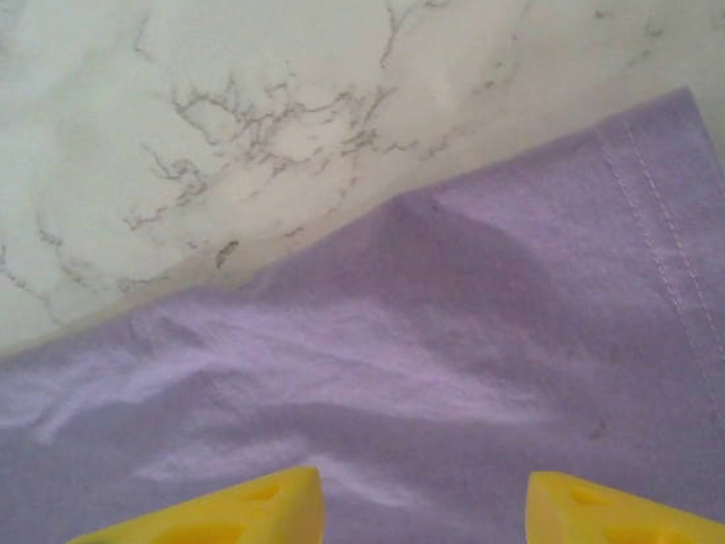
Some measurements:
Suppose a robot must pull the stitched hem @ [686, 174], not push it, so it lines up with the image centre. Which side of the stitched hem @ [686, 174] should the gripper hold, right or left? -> left
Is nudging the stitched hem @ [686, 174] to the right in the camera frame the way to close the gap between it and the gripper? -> no
